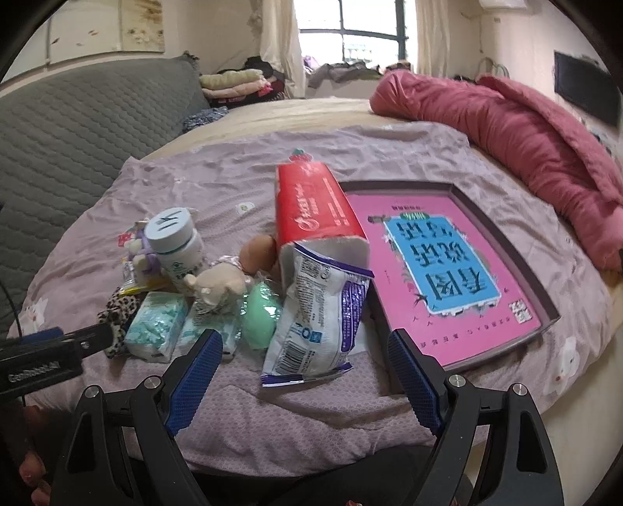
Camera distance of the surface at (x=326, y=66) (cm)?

210.5 cm.

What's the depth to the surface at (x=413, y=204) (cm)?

Looks like 35.7 cm.

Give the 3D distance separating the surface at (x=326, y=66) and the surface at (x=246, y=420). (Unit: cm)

Roughly 317.1 cm.

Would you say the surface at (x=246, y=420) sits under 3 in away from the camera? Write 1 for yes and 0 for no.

0

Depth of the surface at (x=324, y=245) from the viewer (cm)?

About 18.5 cm.

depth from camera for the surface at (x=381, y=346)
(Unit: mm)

Maybe 199 mm.

